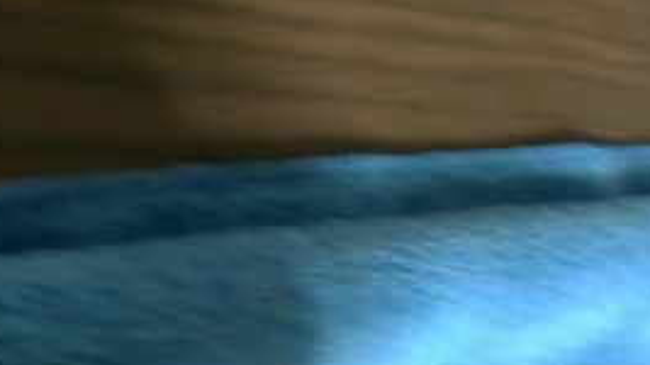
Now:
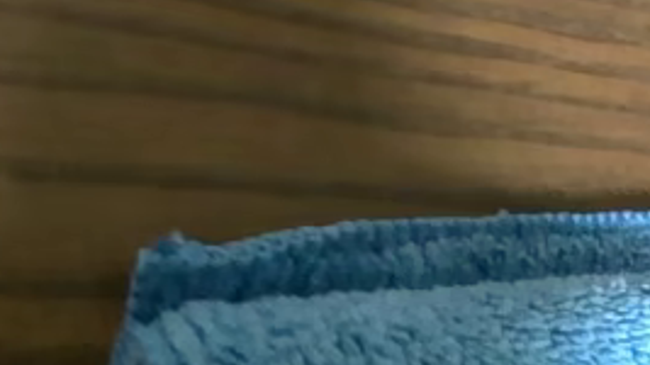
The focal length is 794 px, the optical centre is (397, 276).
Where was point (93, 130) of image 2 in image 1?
out of view
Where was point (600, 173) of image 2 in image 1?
[313, 122]
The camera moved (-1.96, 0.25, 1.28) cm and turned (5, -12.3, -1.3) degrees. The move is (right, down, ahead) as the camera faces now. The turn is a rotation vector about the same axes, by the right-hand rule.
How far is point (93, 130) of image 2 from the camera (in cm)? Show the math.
Same point in image 1: out of view, so can't triangulate
Depth: about 10.5 cm
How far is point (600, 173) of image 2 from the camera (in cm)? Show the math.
Same point in image 1: (313, 122)
Lens distortion: small
With the camera's turn undone = (313, 122) rotated by (-5, 12.3, 1.3) degrees = (487, 193)
Parallax in x = 487 - 600 = -113 px
Pixels from centre = 487 - 397 = 90 px
Depth = (focal length * move right - pixels from centre * move ahead) / parallax = (794 * (-1.96) - 90 * 1.28) / (-113) = (-1556.24 - 115.2) / (-113) = -1671.44 / (-113) = 14.8 cm
